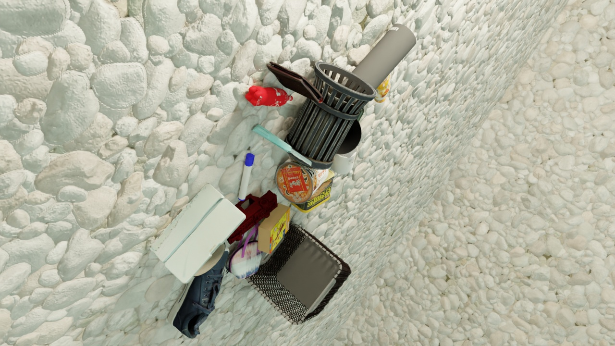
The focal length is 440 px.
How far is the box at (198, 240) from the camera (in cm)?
97.5
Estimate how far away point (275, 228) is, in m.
1.29
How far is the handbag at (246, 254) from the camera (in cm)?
130.7
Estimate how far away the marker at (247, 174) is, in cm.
111.1
